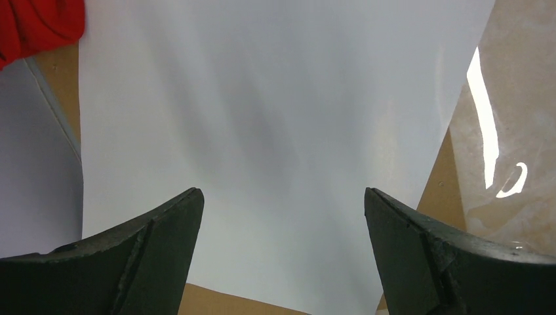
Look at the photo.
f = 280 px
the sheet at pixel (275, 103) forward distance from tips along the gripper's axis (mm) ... 97
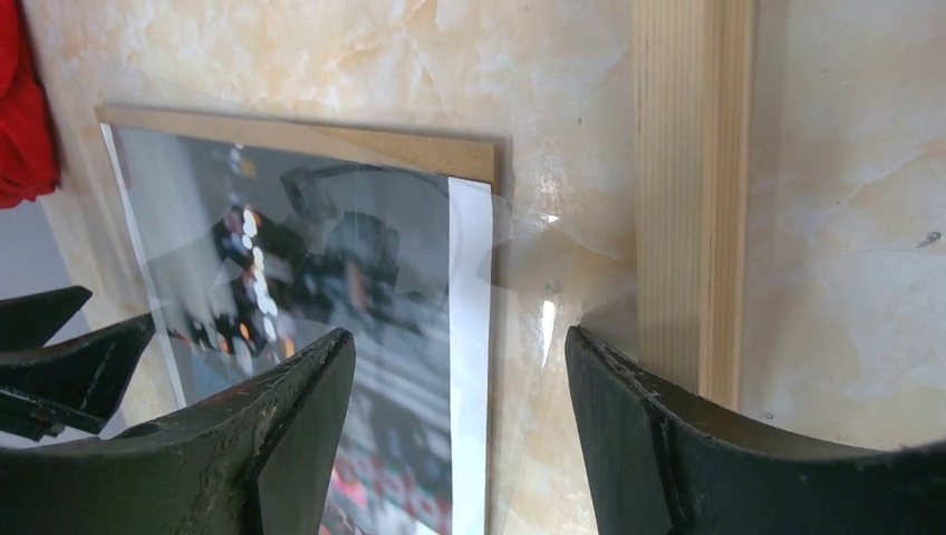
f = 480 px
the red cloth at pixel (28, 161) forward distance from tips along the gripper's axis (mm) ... 221
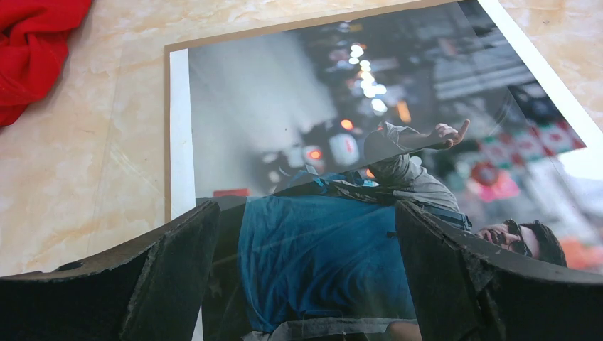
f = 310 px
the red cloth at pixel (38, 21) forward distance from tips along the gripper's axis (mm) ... 168
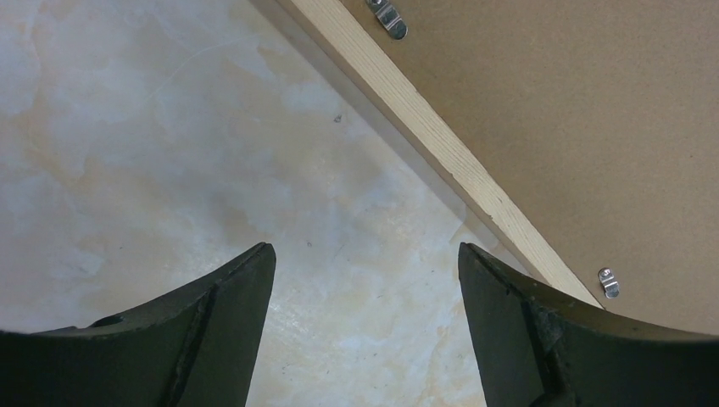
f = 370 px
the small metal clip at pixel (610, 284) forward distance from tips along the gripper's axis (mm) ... 28
